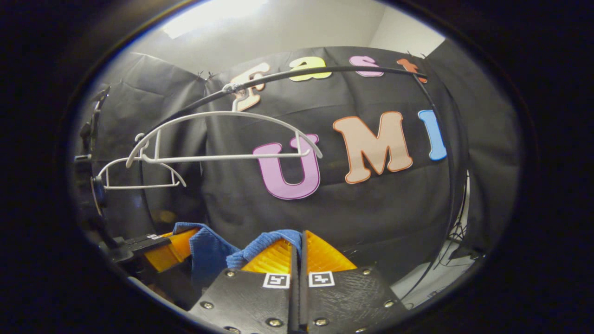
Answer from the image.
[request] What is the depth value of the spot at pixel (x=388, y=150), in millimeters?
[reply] 541 millimeters
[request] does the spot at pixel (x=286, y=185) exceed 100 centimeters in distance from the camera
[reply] no
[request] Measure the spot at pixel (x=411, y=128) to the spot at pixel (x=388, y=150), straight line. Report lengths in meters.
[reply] 0.199 meters
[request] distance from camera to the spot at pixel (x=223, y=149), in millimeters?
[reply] 662 millimeters
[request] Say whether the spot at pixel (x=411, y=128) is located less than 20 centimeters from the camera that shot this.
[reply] no
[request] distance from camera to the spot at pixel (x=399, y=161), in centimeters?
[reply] 53.5 centimeters
